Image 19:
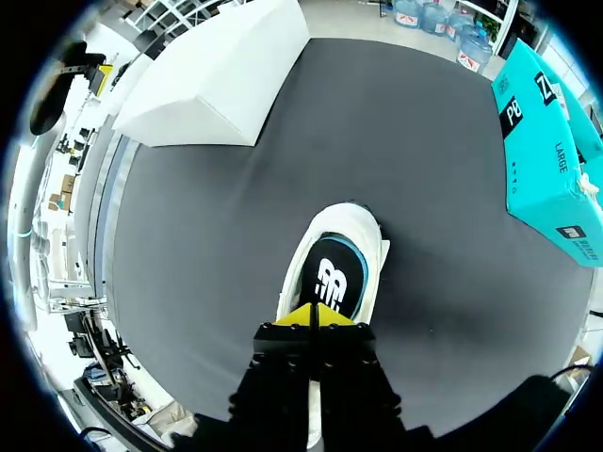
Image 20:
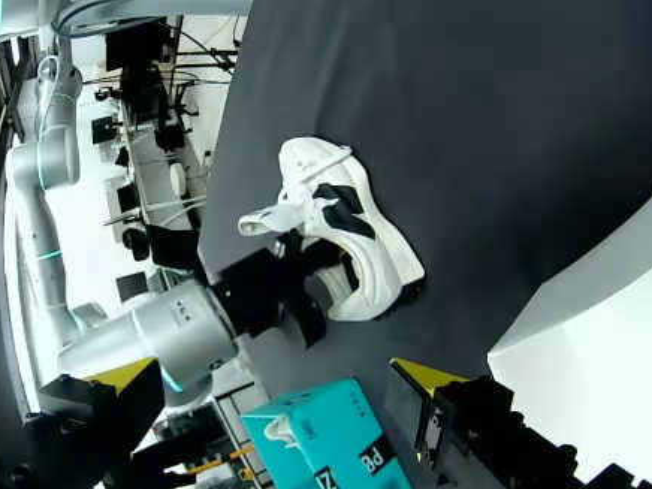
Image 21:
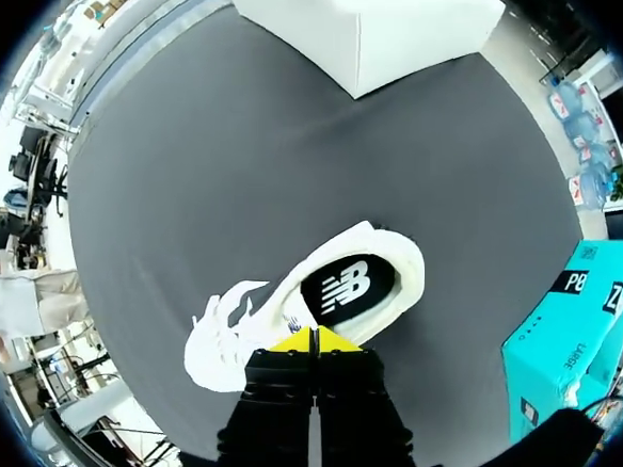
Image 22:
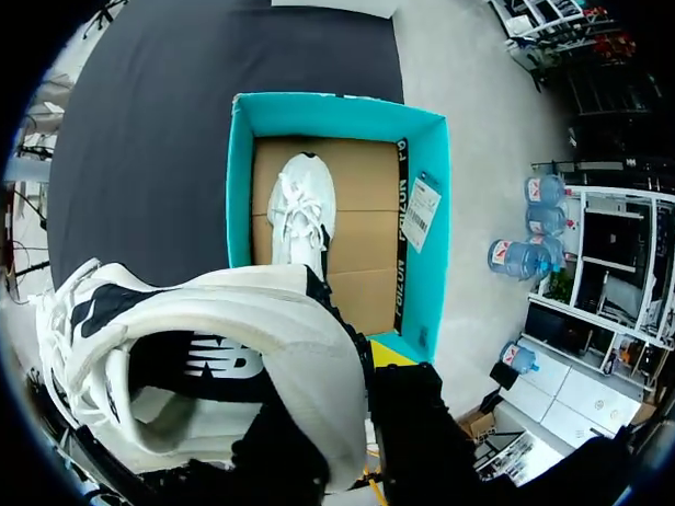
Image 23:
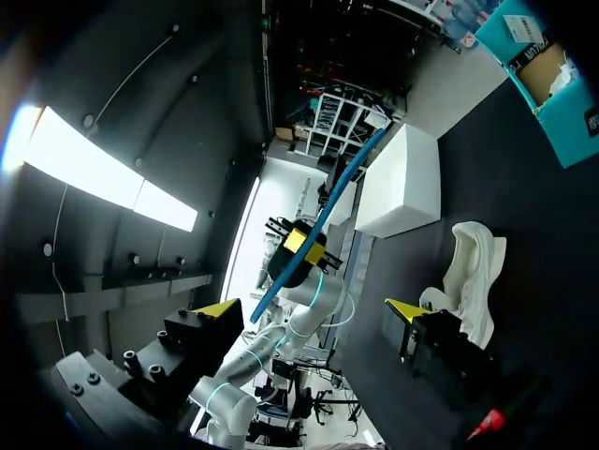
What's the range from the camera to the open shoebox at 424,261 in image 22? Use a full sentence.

The z-distance from the camera to the open shoebox at 424,261 in image 22 is 13.9 inches.

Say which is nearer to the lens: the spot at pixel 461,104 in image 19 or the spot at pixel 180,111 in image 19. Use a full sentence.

Comparing the spot at pixel 461,104 in image 19 with the spot at pixel 180,111 in image 19, the nearer to the camera is the spot at pixel 180,111 in image 19.

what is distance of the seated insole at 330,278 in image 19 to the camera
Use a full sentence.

The seated insole at 330,278 in image 19 has a depth from the camera of 5.8 inches.

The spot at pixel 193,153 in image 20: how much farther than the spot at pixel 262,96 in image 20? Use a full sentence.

Depth-wise, the spot at pixel 193,153 in image 20 exceeds the spot at pixel 262,96 in image 20 by 117.3 inches.

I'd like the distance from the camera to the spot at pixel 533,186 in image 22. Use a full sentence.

From where the picture was taken, the spot at pixel 533,186 in image 22 is about 57.5 inches away.

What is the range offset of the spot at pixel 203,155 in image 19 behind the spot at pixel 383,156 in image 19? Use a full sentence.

From the camera, the spot at pixel 203,155 in image 19 is more distant than the spot at pixel 383,156 in image 19 by 2.5 inches.

